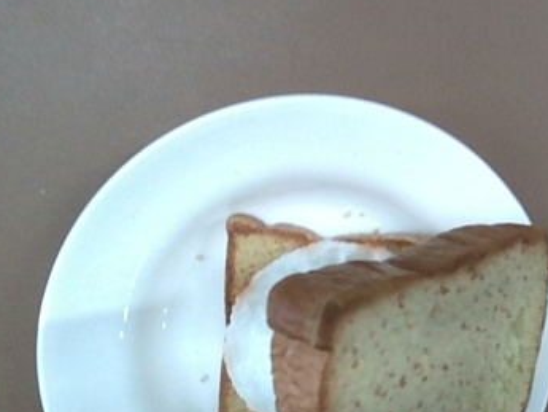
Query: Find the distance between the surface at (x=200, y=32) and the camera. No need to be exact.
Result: 279 mm
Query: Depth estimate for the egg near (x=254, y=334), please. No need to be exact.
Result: 235 mm
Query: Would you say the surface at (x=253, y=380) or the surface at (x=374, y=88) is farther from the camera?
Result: the surface at (x=374, y=88)
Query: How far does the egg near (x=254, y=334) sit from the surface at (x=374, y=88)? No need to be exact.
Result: 126 mm
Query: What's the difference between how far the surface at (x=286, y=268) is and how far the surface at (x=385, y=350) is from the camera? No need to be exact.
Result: 96 mm
